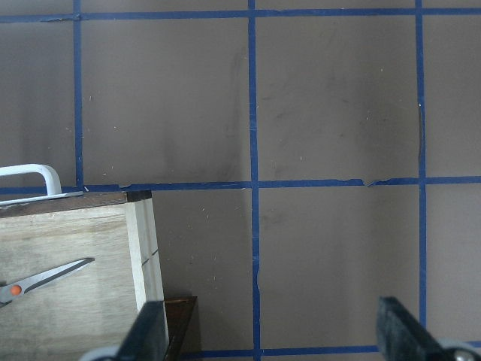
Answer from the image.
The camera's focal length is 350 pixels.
The handle seen at <52, 180>, left of the hand or right of it? -> left
How far must the end effector move forward until its tips are level with the handle seen at <52, 180>? Use mm. Roughly is fine. Just the number. -> 198
How much do I need to move up or down, in my own frame, to center the gripper on the handle seen at <52, 180>? Use mm. Roughly is fine. Just the number. Positive means down. -> -38
